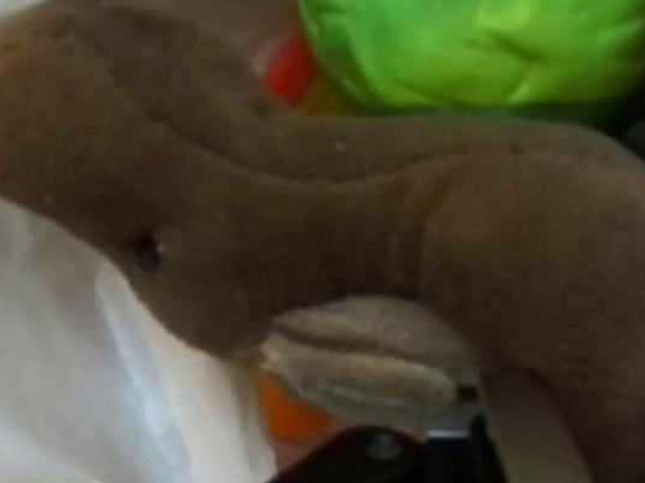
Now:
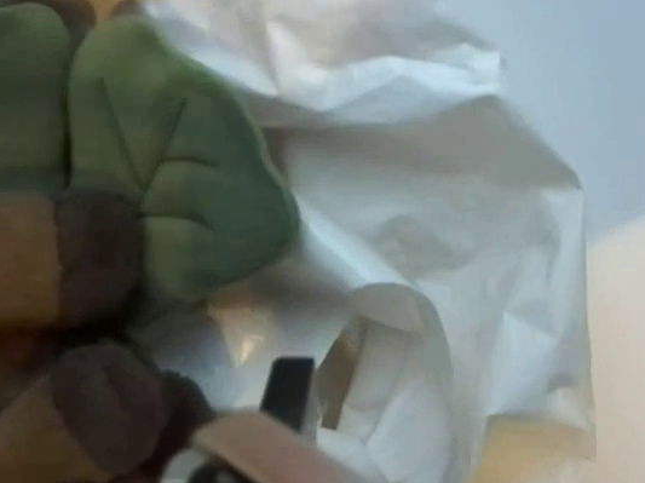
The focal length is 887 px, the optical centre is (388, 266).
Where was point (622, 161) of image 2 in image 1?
out of view
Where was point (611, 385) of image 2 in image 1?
out of view
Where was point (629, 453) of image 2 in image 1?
out of view
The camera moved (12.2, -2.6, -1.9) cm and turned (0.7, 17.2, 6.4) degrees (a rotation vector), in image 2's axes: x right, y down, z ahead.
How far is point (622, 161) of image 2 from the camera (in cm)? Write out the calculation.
Match in image 1: out of view, so can't triangulate
Depth by eye ≈ 23.6 cm
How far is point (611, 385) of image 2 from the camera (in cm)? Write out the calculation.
Match in image 1: out of view, so can't triangulate
Depth by eye ≈ 27.3 cm
